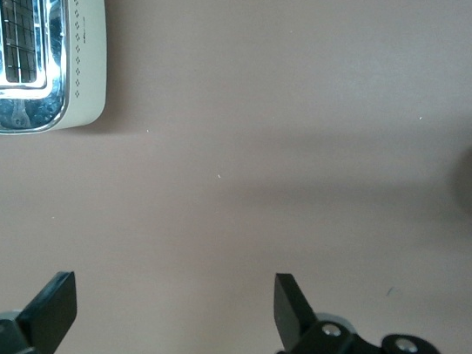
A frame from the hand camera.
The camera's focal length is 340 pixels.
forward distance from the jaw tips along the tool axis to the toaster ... 24.6 centimetres
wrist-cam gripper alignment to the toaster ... 20.1 centimetres left, 21.3 centimetres up
